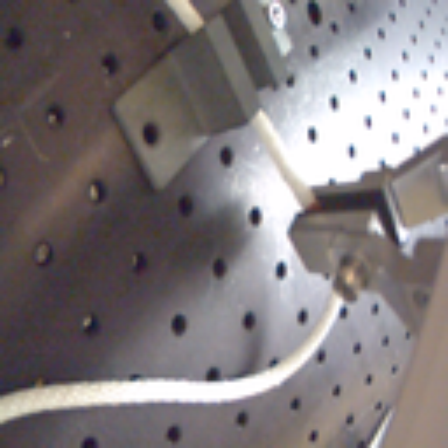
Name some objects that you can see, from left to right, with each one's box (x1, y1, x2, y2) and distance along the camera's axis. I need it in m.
- white rope: [0, 294, 340, 424], 0.103 m
- gray metal bracket: [112, 0, 287, 189], 0.126 m
- white rope: [252, 108, 315, 210], 0.139 m

